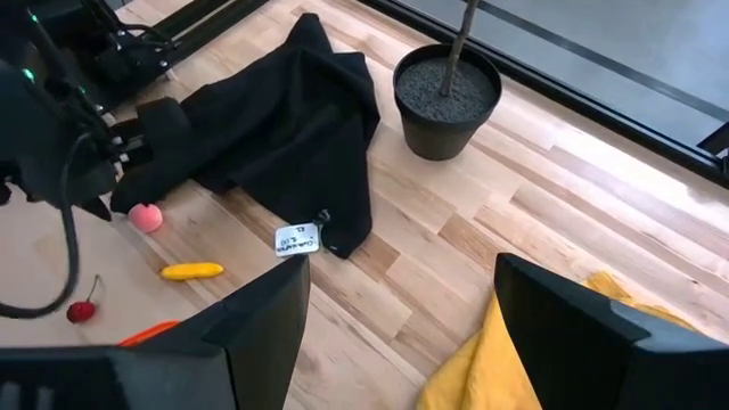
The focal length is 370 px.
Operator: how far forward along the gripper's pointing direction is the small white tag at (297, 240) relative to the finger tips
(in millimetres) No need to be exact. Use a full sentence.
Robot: The forward distance from the fingertips along the tool axis to the small white tag at (297, 240) is 290 mm.
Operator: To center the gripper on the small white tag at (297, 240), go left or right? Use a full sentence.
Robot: Compared with the jaws, the small white tag at (297, 240) is off to the left.
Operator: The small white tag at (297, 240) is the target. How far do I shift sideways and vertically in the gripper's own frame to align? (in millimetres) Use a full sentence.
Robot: The sideways and vertical offset from the gripper's axis to the small white tag at (297, 240) is 96 mm left and 133 mm down.
